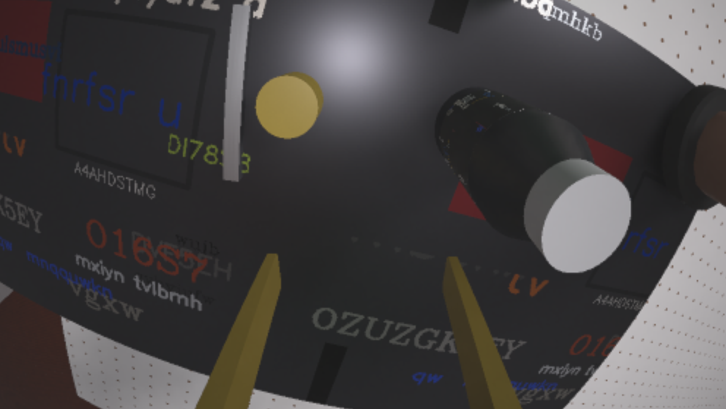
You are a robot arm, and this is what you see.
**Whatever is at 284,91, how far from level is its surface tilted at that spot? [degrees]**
About 0 degrees

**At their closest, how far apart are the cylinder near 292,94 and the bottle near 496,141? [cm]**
About 5.9 cm

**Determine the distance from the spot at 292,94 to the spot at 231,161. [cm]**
About 5.6 cm

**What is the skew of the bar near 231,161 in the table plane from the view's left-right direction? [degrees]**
About 82 degrees

